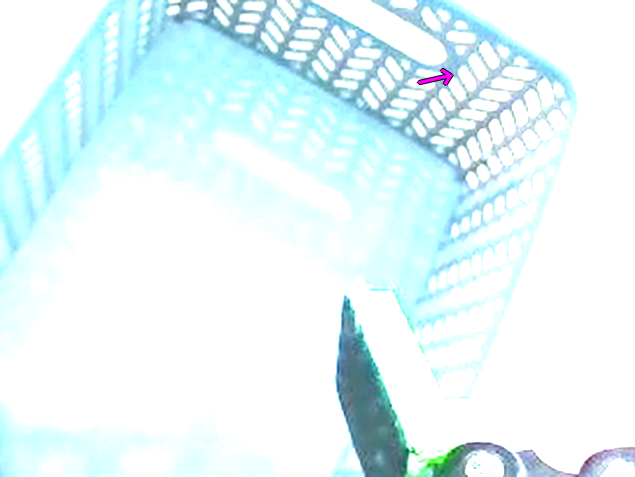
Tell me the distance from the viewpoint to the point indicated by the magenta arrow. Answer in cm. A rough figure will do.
43
